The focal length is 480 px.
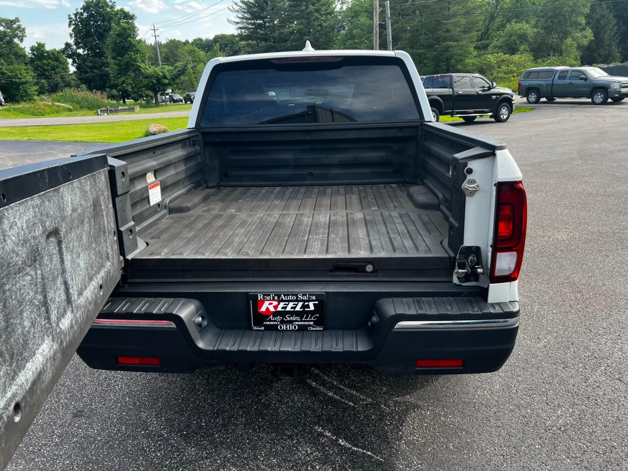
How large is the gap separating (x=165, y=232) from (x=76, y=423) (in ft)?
4.09

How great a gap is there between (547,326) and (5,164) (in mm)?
14179

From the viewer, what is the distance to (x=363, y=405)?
2.95m

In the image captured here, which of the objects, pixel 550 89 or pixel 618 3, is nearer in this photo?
pixel 550 89

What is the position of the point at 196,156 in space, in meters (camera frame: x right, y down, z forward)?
(-0.97, -0.65, 3.97)

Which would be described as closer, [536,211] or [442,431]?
[442,431]

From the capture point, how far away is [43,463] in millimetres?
2521

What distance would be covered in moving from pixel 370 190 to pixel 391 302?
1827 mm

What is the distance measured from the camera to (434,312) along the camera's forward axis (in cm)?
225

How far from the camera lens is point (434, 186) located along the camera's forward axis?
345 cm

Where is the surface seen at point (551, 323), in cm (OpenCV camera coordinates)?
(196, 73, 394)

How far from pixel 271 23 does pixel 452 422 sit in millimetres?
58236

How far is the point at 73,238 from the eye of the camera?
70.7 inches

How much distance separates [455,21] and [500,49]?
8.82m

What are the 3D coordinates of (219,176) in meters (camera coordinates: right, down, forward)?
(-0.83, -0.52, 4.21)

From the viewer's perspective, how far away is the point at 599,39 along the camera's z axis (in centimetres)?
5591

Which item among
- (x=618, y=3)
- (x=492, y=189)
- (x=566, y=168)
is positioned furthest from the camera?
(x=618, y=3)

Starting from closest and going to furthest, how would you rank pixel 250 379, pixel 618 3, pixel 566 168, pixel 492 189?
pixel 492 189 → pixel 250 379 → pixel 566 168 → pixel 618 3

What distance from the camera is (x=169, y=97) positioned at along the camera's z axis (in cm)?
6288

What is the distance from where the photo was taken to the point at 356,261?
2.41 m

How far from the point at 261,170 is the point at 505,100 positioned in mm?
17962

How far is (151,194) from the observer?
3029 millimetres

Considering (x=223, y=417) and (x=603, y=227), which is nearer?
(x=223, y=417)
